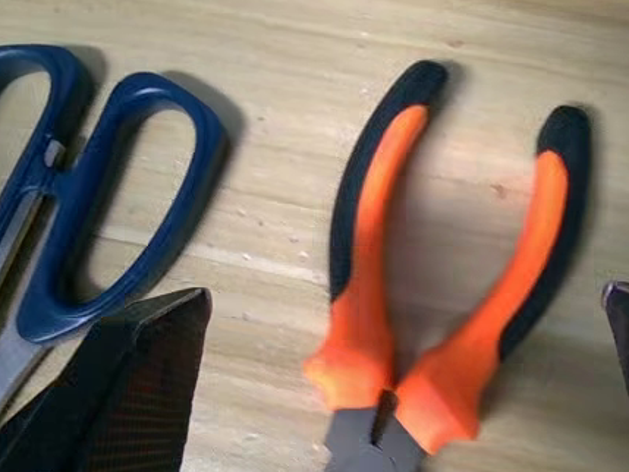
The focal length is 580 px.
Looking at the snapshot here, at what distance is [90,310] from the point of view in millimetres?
155

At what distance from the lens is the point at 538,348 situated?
0.451 ft

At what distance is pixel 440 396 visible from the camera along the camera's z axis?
0.129m

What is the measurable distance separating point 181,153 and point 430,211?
0.073 meters

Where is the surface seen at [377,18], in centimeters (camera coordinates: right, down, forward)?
(1.9, -6.4, 17.3)

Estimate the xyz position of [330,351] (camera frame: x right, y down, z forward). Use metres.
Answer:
(0.004, 0.028, 0.140)

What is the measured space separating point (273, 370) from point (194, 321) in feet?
0.187

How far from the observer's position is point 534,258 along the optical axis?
0.139 metres

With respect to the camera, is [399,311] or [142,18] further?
[142,18]

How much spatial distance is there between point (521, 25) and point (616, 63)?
0.028 m

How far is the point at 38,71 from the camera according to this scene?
0.186 m

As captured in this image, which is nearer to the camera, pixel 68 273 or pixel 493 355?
pixel 493 355

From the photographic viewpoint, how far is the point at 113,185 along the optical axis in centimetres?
17.1

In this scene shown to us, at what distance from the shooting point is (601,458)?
0.128m

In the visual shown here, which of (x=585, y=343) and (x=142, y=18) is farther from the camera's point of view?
(x=142, y=18)

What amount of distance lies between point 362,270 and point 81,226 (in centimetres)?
8.0

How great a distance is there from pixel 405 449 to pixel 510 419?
2.7 centimetres

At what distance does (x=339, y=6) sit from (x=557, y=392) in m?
0.124

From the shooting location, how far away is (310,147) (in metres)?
0.164

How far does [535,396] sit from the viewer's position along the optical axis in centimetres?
13.4

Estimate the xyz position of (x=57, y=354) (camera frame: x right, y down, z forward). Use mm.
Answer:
(-69, 32, 160)
